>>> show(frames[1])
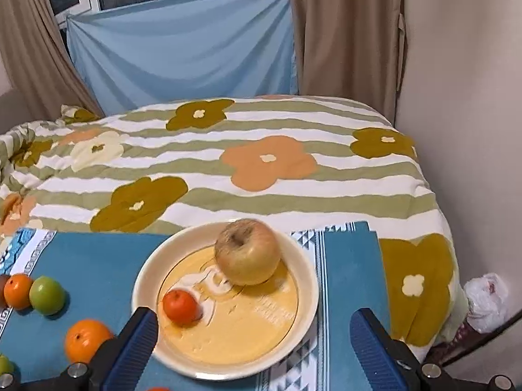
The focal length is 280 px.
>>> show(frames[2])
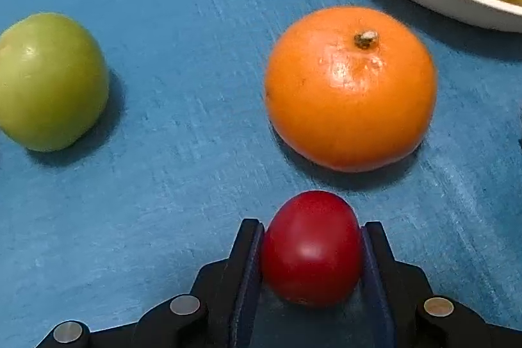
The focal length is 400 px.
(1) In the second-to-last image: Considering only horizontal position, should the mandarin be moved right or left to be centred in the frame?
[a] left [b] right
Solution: [b]
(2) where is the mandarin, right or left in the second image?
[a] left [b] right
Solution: [b]
